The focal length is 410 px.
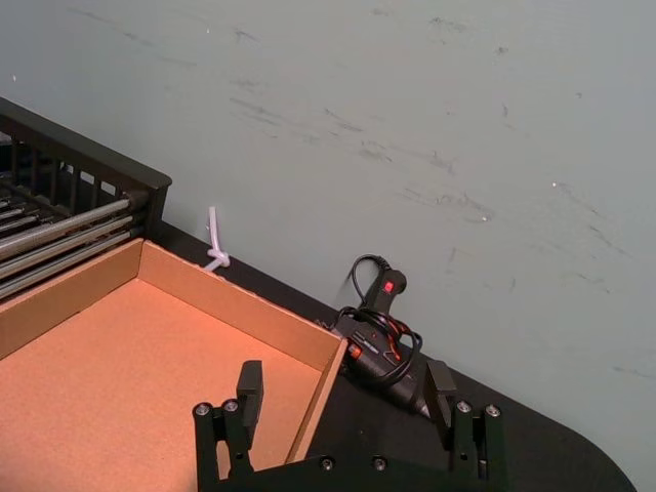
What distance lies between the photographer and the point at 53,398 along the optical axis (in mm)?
244

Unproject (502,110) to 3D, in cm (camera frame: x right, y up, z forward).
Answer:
(14.5, 11.9, 33.7)

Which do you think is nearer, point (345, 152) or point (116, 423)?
point (116, 423)

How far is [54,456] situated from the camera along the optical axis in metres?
0.22

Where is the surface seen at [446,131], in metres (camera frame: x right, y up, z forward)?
(0.102, 0.106, 0.355)

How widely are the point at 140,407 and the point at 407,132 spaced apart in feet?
0.99

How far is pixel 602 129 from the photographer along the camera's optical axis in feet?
1.06

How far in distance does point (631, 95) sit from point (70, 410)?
0.45 m

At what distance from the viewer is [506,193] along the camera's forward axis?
35.8 centimetres

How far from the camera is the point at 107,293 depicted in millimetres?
331

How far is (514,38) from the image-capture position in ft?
1.04

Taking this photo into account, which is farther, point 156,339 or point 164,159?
point 164,159

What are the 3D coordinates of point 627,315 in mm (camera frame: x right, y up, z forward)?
(271, -58, 364)

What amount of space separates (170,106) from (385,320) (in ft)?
1.03

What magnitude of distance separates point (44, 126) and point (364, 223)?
30.8 centimetres

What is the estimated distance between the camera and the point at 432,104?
0.35 m

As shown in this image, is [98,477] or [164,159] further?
[164,159]

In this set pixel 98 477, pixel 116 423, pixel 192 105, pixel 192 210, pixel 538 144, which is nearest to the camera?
pixel 98 477

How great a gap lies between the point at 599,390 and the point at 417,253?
0.22 metres

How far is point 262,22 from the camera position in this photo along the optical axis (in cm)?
36.9

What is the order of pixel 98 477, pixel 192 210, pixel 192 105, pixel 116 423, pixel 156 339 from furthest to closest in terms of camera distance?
pixel 192 210 > pixel 192 105 > pixel 156 339 > pixel 116 423 > pixel 98 477

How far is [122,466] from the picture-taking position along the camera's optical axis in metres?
0.23

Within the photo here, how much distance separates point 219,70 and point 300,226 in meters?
0.17
